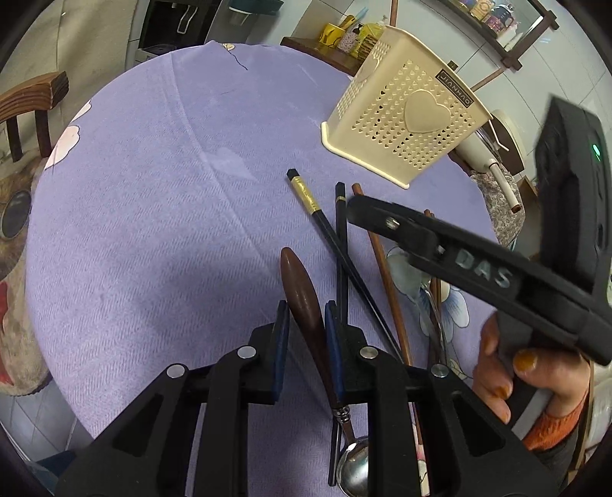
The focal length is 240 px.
From the camera's point of view, is the point at [418, 365] or the point at [127, 242] farther away? the point at [418, 365]
How far from the camera would you say the point at [467, 353] is? 195 millimeters
Say the depth of the point at [409, 330]. 174 millimeters
From this vantage point, how far off is the point at [369, 340]? 153 millimeters
Quick one: depth of the point at [342, 306]? 153 millimeters
Can you estimate how far the point at [369, 340] is from the point at [342, 306]? 33 millimeters
